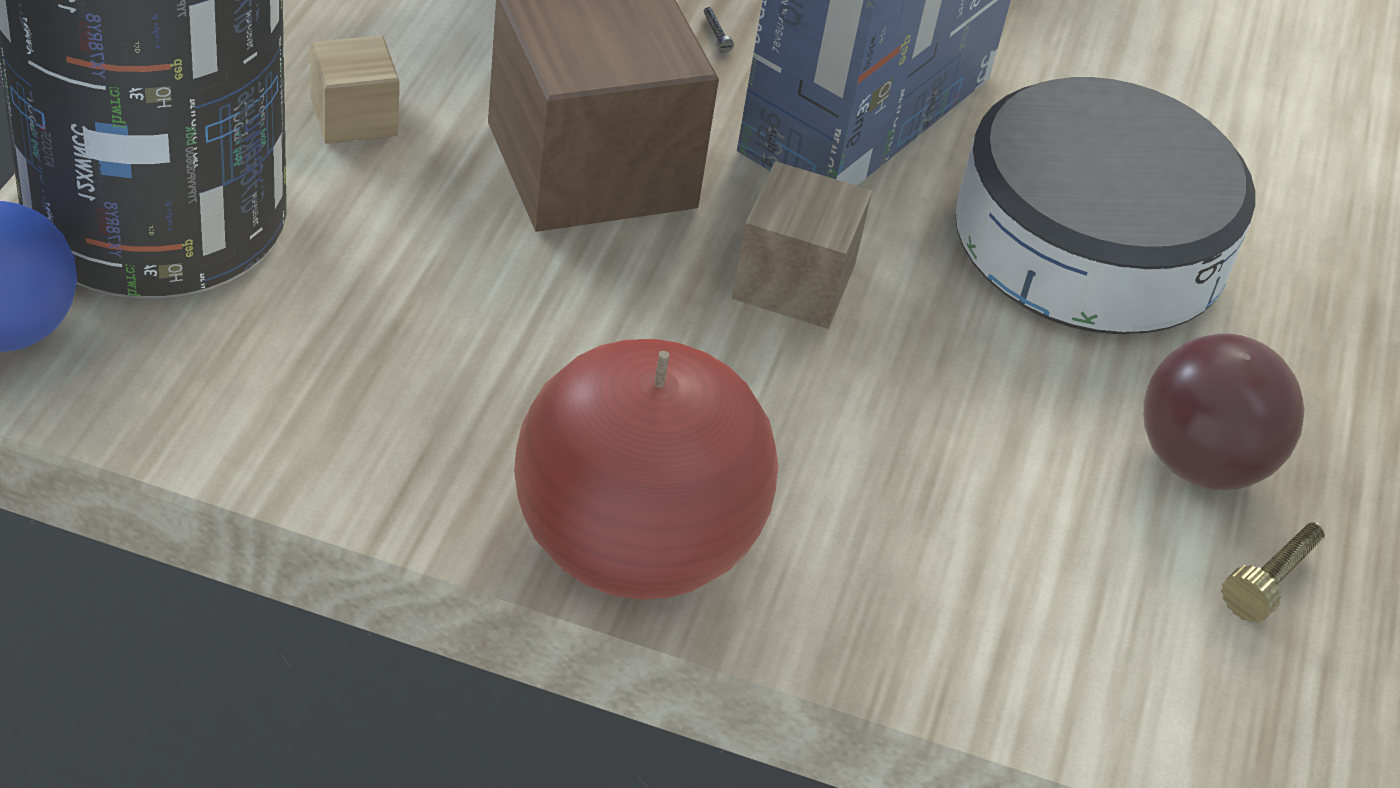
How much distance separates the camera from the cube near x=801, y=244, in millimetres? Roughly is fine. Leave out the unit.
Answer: 617
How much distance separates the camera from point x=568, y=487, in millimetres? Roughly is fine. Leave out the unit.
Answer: 522
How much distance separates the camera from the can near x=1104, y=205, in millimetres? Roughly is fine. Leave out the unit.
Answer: 634
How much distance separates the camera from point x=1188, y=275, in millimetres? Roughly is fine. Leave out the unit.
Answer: 631
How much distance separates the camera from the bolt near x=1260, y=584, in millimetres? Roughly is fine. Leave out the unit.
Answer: 568
